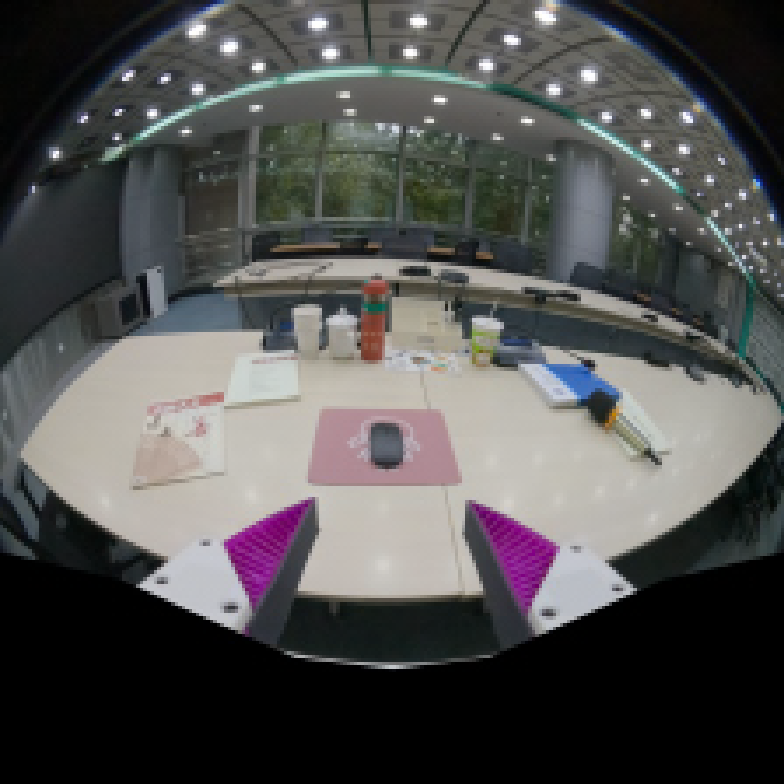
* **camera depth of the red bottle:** 30 inches.
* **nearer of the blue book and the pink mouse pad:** The pink mouse pad.
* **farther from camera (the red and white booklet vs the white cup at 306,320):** The white cup.
